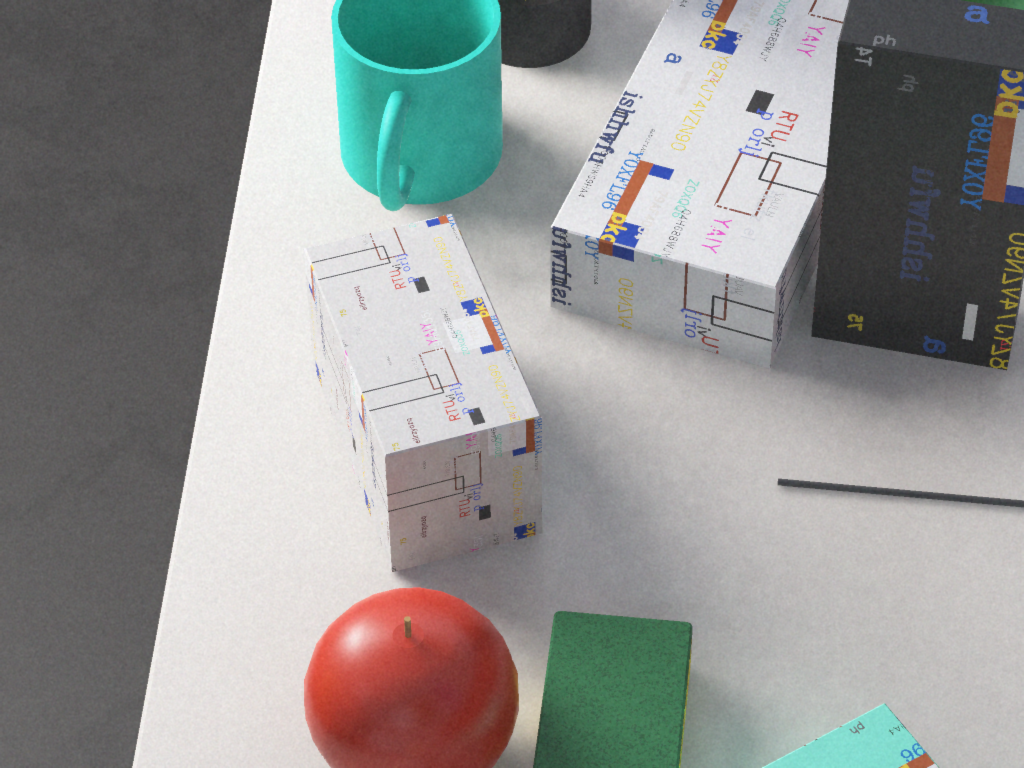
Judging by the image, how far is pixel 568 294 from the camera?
1422 millimetres

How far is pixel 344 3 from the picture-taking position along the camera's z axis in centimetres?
145.2

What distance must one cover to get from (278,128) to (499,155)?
4.21 inches

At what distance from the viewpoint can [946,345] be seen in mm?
1402

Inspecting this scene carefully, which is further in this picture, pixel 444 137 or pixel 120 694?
pixel 120 694

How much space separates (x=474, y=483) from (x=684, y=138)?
214 millimetres

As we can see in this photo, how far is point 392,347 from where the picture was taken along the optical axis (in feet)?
4.317

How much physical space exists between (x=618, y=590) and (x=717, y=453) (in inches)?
3.39

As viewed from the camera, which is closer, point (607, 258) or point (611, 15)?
point (607, 258)

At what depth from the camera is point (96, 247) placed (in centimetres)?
238.2

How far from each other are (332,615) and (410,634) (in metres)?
0.111

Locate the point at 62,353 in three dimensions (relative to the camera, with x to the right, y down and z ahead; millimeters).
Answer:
(-325, -22, 2312)

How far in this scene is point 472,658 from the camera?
1217 mm

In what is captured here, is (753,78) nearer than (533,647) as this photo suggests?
No

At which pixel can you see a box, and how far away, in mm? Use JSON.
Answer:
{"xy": [708, 180], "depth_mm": 1412}

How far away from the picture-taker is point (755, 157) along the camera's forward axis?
1421 mm

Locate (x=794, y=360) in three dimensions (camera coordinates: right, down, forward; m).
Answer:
(0.125, -0.010, 1.411)

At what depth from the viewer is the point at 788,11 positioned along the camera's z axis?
4.871 ft
